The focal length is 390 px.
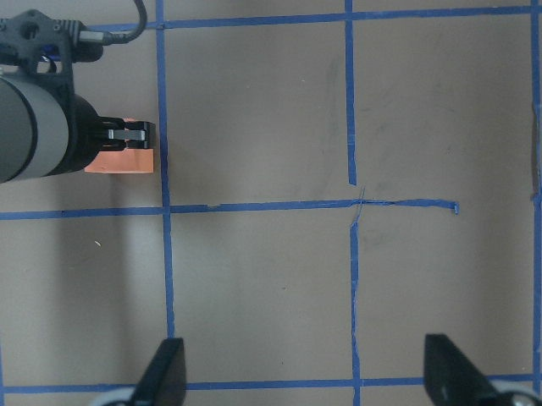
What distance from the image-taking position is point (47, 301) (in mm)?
521

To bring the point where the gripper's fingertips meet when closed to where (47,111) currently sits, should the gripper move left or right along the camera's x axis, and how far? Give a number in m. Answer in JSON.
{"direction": "left", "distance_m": 0.165}

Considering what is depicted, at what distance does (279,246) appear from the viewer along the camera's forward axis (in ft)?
1.675

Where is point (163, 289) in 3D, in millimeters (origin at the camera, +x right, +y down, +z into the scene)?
(-142, 112, 516)

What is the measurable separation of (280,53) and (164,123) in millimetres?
173

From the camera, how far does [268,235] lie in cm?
51.0

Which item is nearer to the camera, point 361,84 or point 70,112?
point 70,112

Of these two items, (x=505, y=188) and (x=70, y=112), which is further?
(x=505, y=188)

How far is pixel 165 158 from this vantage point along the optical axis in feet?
1.667

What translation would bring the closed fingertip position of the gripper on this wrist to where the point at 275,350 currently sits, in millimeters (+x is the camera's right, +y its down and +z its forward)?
(-8, 135, 356)

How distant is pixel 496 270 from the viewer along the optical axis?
506mm

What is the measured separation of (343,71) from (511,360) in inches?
17.10

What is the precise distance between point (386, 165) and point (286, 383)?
0.314 meters

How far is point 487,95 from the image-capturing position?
1.624 feet

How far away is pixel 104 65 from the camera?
1.652ft

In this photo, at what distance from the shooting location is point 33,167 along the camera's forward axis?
270 millimetres

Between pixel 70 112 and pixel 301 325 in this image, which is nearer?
pixel 70 112

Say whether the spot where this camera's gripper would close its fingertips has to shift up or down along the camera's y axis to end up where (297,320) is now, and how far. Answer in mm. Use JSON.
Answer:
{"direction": "down", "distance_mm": 95}

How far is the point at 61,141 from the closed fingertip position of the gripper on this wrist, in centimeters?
22.8

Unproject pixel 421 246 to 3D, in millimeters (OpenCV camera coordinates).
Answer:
(192, 55, 506)

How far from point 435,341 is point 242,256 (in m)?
0.388

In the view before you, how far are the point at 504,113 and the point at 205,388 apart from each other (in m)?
0.526

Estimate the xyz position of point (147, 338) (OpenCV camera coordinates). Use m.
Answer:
(-0.165, 0.178, 0.520)

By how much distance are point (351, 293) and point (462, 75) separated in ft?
1.018

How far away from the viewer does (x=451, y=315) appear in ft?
1.672
